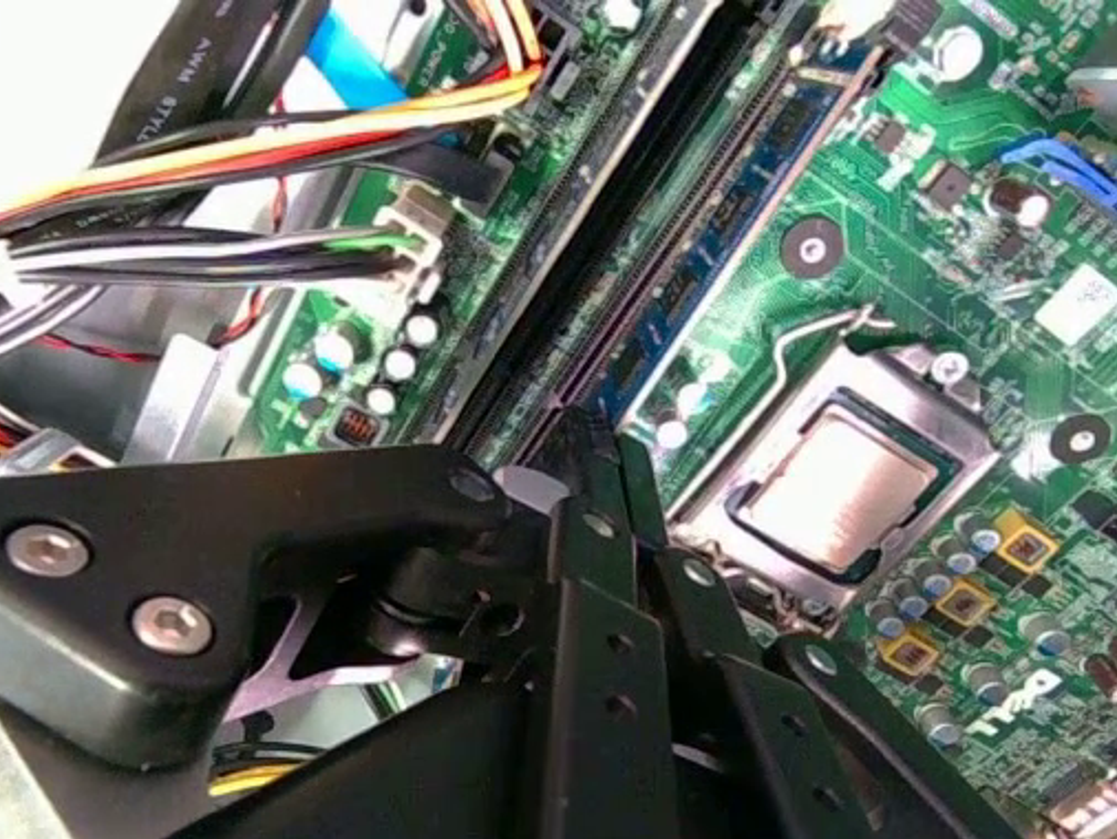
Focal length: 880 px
**To grasp the CPU socket, what opening width is needed? No need to be exact.**
56 mm

**Between the motherboard near (899, 296) and the CPU socket near (831, 484), what's the distance? No need to be exact.**
41 mm

**The motherboard near (899, 296) is how far from the camera? No need to be exact.**
173 mm

